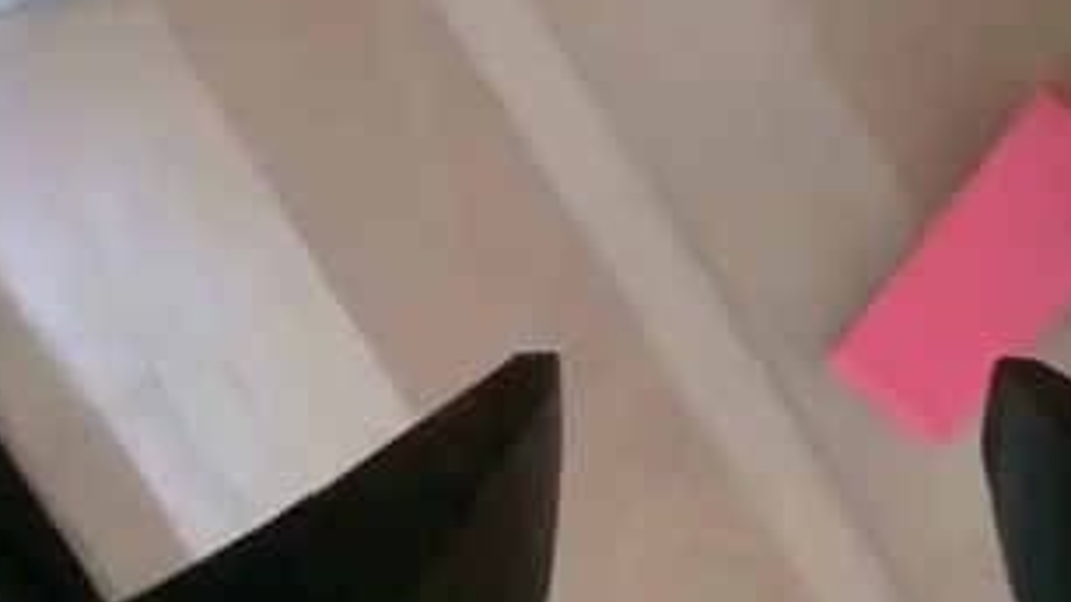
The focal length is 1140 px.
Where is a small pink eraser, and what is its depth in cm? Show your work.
Location: (1058, 201)
Opposite edges: (935, 222), (1055, 319)
Apparent size = √((1055 − 935)² + (319 − 222)²) = 154 px
Actual size ≈ 2.0 cm
Depth = focal length × actual size / apparent size = 1140 × 2.0 / 154 = 14.8 cm
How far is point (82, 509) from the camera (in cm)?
22.3
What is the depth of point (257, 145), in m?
0.186
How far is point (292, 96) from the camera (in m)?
0.181
